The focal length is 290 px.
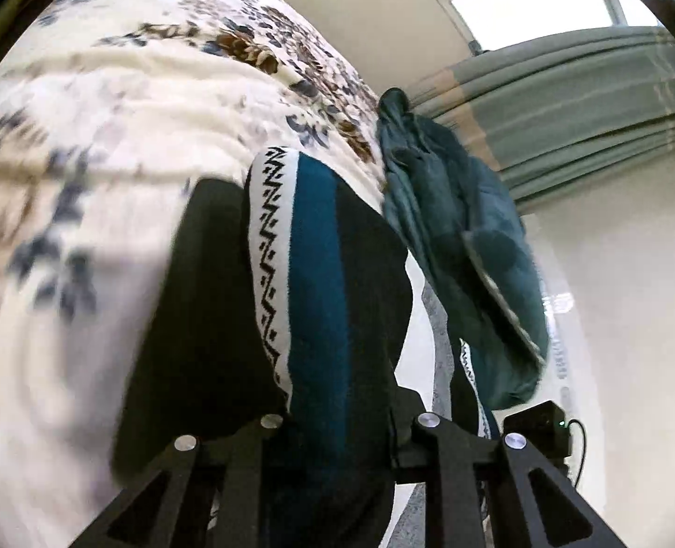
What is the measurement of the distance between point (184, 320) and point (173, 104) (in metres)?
0.234

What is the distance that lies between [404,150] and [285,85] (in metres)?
0.328

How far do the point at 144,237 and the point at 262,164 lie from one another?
0.153 metres

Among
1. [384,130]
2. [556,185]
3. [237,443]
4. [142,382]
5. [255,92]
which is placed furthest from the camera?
[556,185]

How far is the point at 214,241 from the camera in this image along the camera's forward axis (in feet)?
0.725

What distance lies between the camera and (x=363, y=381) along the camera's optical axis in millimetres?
85

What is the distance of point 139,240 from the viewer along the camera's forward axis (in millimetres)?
189

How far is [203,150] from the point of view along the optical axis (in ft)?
0.863

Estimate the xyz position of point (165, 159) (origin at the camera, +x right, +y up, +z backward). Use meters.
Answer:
(-0.163, 0.110, -0.221)

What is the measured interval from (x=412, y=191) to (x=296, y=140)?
298mm

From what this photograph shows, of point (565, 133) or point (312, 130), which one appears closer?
point (312, 130)

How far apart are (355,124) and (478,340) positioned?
0.510 meters

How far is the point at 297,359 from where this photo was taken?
0.278ft

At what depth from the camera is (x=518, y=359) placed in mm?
513

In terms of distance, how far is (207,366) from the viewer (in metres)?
0.182

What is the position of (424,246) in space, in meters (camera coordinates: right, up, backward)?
(0.167, 0.053, -0.532)

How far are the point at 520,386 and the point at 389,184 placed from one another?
1.785 ft

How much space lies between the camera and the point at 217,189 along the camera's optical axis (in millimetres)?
243

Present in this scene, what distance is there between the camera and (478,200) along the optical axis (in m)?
0.590

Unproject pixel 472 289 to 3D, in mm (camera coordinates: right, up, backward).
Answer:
(254, -28, -501)

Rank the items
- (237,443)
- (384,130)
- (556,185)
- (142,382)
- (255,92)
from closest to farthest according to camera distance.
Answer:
1. (237,443)
2. (142,382)
3. (255,92)
4. (384,130)
5. (556,185)

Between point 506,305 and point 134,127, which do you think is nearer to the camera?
point 134,127

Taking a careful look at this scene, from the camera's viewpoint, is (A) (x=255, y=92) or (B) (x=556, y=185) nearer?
(A) (x=255, y=92)
